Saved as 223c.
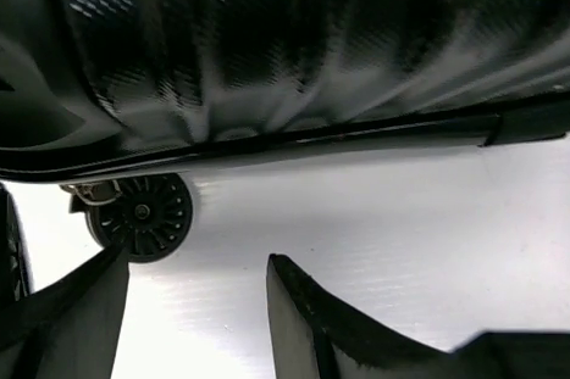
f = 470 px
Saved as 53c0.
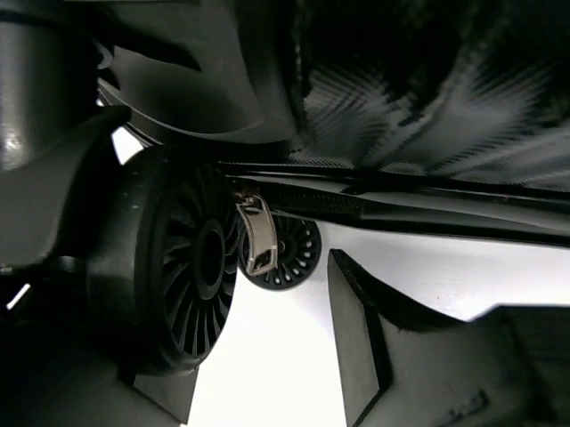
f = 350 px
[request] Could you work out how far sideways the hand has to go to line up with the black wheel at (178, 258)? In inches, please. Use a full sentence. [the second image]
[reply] The lateral shift required before the jaws line up with the black wheel at (178, 258) is 0.7 inches left.
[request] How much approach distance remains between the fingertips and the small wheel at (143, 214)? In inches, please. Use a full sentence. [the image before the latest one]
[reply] The fingertips would draw level with the small wheel at (143, 214) after a forward move of 3.1 inches.
